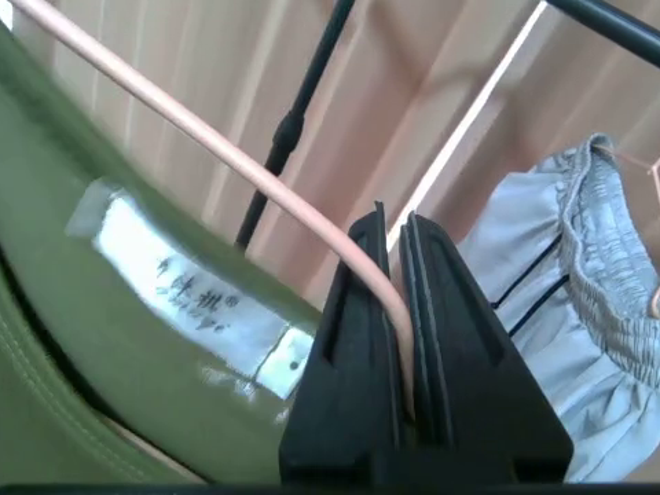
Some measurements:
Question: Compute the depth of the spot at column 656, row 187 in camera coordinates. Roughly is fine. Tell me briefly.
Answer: Roughly 521 mm from the viewpoint.

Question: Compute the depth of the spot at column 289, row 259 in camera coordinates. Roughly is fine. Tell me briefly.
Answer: Roughly 948 mm from the viewpoint.

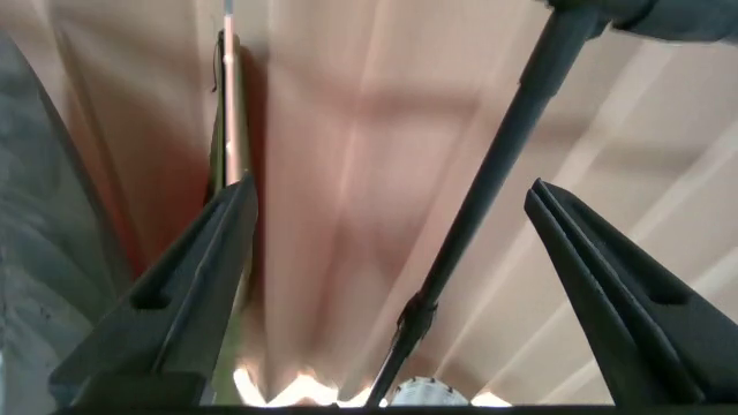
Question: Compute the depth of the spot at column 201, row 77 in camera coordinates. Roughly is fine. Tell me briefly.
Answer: Roughly 431 mm from the viewpoint.

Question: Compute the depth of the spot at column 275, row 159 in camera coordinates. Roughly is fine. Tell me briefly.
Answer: Roughly 558 mm from the viewpoint.

